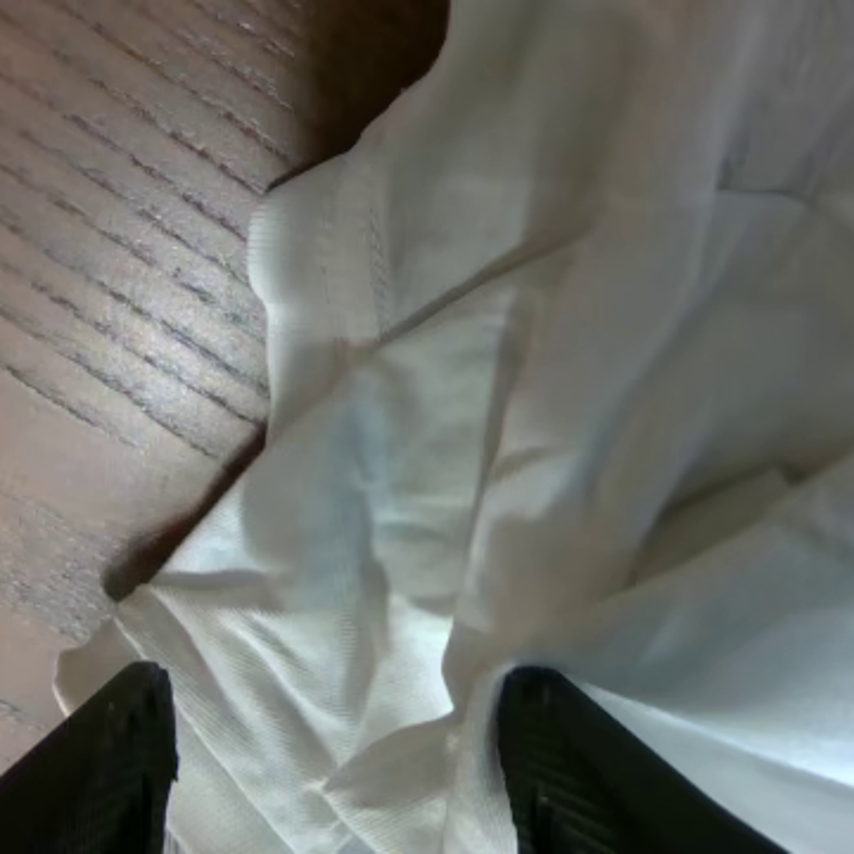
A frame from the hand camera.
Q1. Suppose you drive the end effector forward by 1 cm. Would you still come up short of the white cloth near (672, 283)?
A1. Yes.

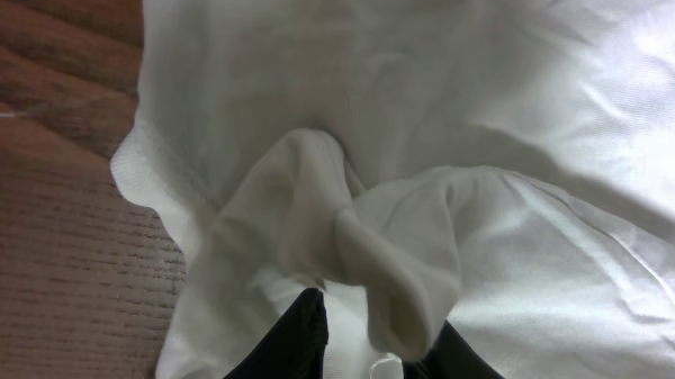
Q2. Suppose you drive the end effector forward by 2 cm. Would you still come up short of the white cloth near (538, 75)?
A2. Yes.

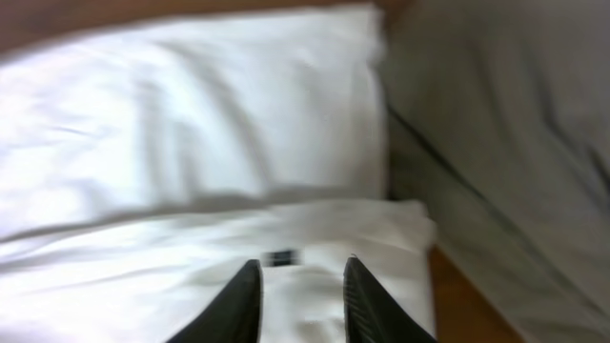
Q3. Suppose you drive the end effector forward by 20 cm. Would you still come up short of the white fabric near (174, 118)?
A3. No.

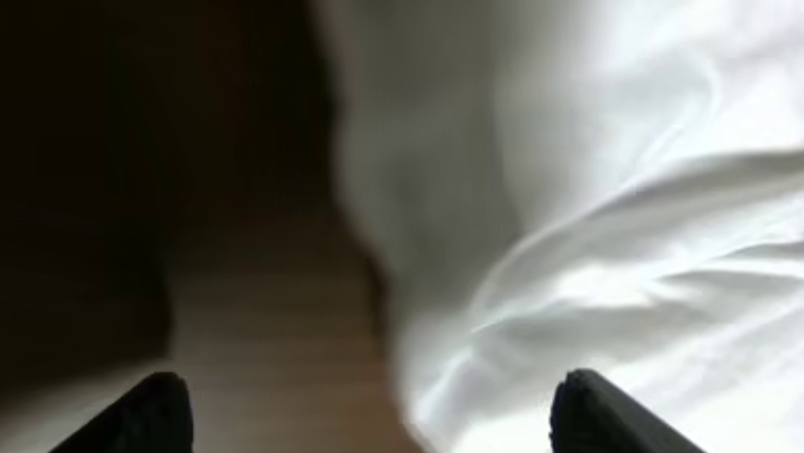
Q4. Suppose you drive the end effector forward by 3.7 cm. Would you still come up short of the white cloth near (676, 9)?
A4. Yes.

